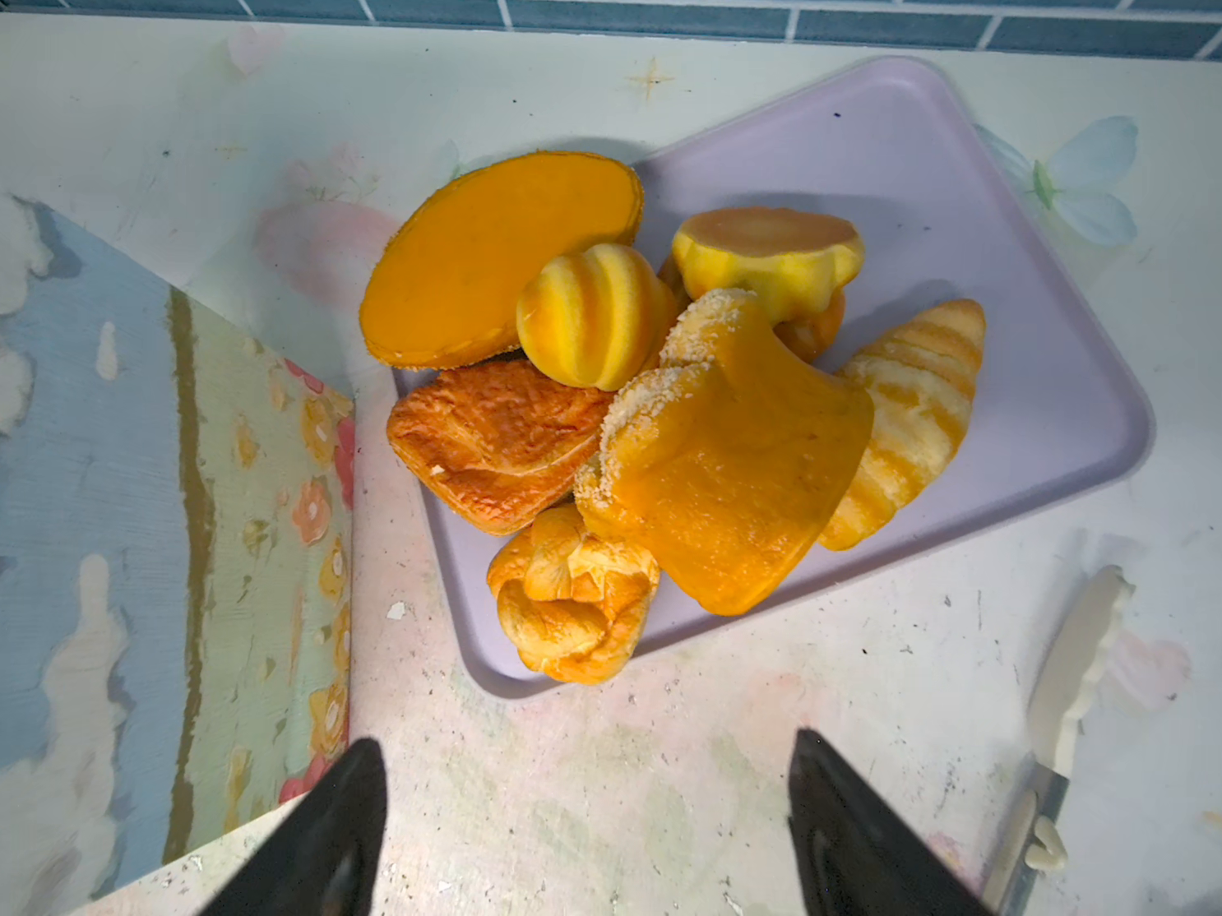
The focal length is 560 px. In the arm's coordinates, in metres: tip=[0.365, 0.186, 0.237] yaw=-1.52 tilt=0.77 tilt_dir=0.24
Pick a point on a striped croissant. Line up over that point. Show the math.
Striped croissant: pixel (910, 418)
Going straight down, the gripper lands at: (647, 665)
Gap right in the image ≈ 0.134 m
Gap up in the image ≈ 0.107 m
Image right, in the arm's axes = (cos(yaw), sin(yaw)) = (cos(-1.52), sin(-1.52)) = (0.051, -0.999)
Image up, in the arm's axes = (-sin(yaw), cos(yaw)) = (0.999, 0.051)
Move = gap right * image right + gap up * image up = 0.134 * (0.051, -0.999) + 0.107 * (0.999, 0.051) = (0.114, -0.128) m
Goal = tip + move = (0.365, 0.186) + (0.114, -0.128) = (0.479, 0.058) m
Length of the move = sqrt(0.114^2 + (-0.128)^2) = 0.171 m
Already lined up (within 0.02 m)? 0.171 >= 0.02, so no
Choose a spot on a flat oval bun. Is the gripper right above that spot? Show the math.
Flat oval bun: pixel (499, 253)
Going straight down, the gripper lands at: (647, 665)
Gap right in the image ≈ -0.068 m
Gap up in the image ≈ 0.206 m
Image right, in the arm's axes = (cos(yaw), sin(yaw)) = (cos(-1.52), sin(-1.52)) = (0.051, -0.999)
Image up, in the arm's axes = (-sin(yaw), cos(yaw)) = (0.999, 0.051)
Move = gap right * image right + gap up * image up = -0.068 * (0.051, -0.999) + 0.206 * (0.999, 0.051) = (0.202, 0.078) m
Goal = tip + move = (0.365, 0.186) + (0.202, 0.078) = (0.567, 0.264) m
Length of the move = sqrt(0.202^2 + 0.078^2) = 0.217 m
Lined up (within 0.02 m)? 0.217 >= 0.02, so no
